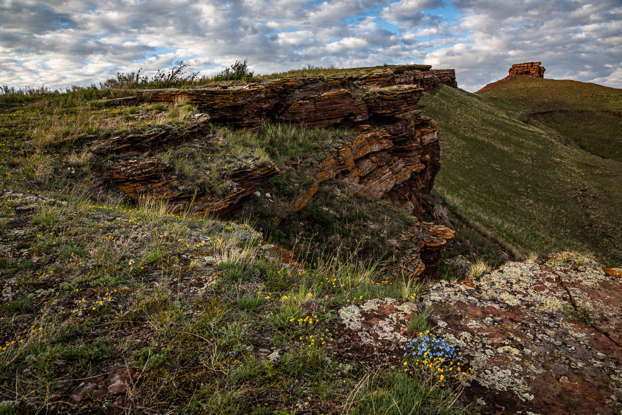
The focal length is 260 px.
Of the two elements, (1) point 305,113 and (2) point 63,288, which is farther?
(1) point 305,113

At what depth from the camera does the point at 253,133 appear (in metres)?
11.0

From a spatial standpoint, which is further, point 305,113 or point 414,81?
point 414,81

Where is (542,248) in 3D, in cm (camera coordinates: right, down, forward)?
(1767, 313, 1958)

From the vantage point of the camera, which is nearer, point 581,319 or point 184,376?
point 184,376

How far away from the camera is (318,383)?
209cm

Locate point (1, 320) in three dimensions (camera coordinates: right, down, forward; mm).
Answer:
(-2847, 1037, 2359)

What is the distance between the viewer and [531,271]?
12.1 feet

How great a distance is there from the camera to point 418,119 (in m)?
16.8

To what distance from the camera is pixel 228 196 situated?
7320 mm

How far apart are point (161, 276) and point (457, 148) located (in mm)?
39146

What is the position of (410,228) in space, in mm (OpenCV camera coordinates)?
(4032, 843, 10414)

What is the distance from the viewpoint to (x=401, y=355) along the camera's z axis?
241cm

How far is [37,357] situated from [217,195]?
5431 millimetres

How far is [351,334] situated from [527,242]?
23.9m

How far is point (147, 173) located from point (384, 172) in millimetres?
10603

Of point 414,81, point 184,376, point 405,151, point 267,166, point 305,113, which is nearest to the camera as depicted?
point 184,376

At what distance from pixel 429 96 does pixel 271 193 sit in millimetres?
45457

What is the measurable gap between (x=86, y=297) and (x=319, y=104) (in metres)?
12.0

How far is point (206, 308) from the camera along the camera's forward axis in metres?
2.83

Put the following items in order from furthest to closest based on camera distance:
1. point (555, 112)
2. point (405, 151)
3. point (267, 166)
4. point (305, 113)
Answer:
point (555, 112) > point (405, 151) > point (305, 113) > point (267, 166)

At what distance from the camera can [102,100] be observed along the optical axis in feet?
31.2

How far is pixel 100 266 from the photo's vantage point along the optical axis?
10.9 feet
